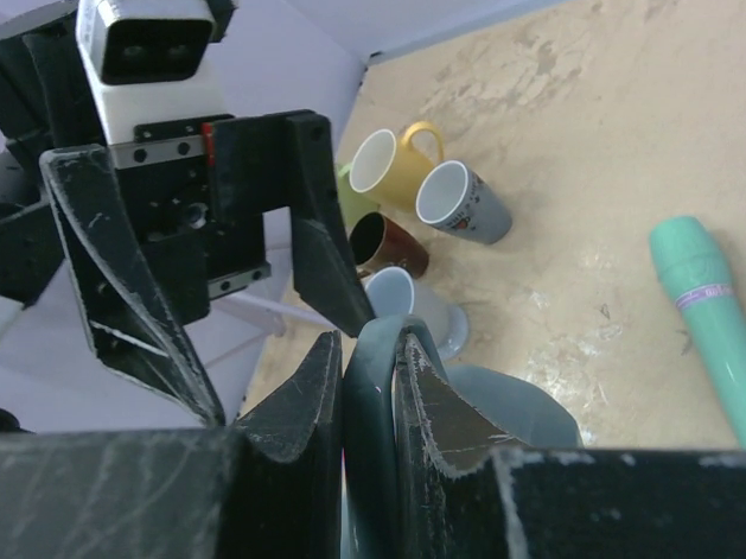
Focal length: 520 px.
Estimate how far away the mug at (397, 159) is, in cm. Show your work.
True size ≈ 10.3 cm
Edge pixels: (373, 199), (420, 121)
Apparent size = √((420 − 373)² + (199 − 121)²) = 91 px
Distance from the camera = focal length × true size / apparent size = 520 × 10.3 / 91 = 58.9 cm
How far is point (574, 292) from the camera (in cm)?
46.9
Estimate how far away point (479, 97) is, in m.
0.657
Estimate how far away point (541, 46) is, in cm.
60.5
